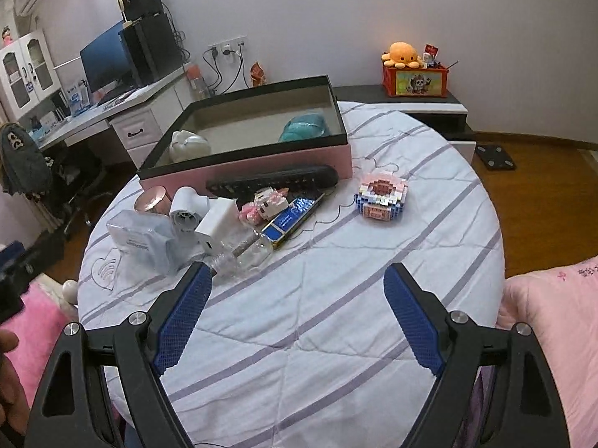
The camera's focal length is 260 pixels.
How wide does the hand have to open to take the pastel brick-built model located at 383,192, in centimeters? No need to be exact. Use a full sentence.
From the image, the width of the pastel brick-built model located at 383,192 is estimated at 5 cm.

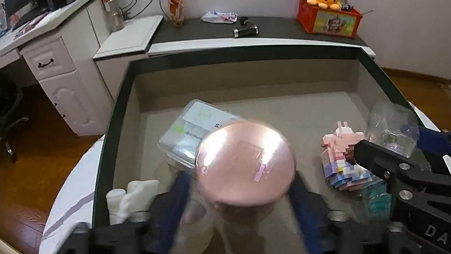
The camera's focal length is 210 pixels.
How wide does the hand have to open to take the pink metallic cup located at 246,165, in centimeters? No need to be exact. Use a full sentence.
From the image, the width of the pink metallic cup located at 246,165 is estimated at 5 cm.

